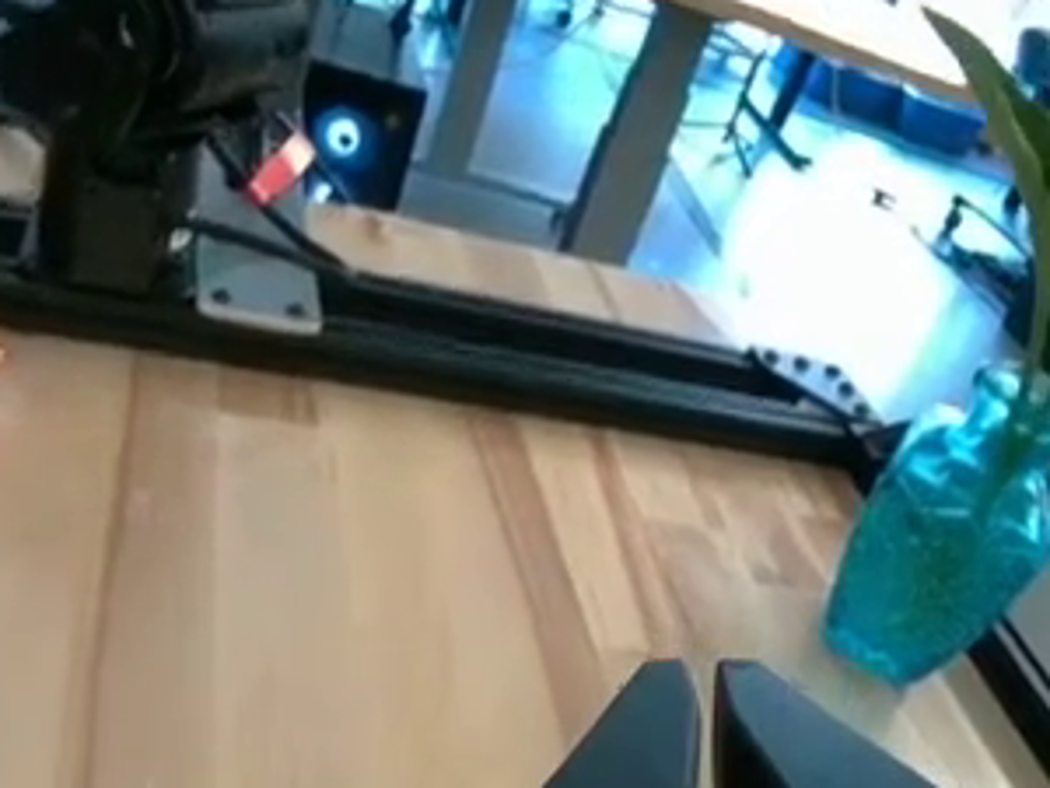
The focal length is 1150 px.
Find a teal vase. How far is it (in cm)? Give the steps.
Location: (946, 541)
Edge pixels: (873, 675), (1029, 405)
Size in the image = √((1029 − 873)² + (675 − 405)²) = 312 px
Actual size ≈ 12.2 cm
Distance from the camera = focal length × actual size / size in the image = 1150 × 12.2 / 312 = 45.0 cm
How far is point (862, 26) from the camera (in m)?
1.52
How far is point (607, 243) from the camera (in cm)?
169.2
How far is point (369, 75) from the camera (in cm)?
190.1
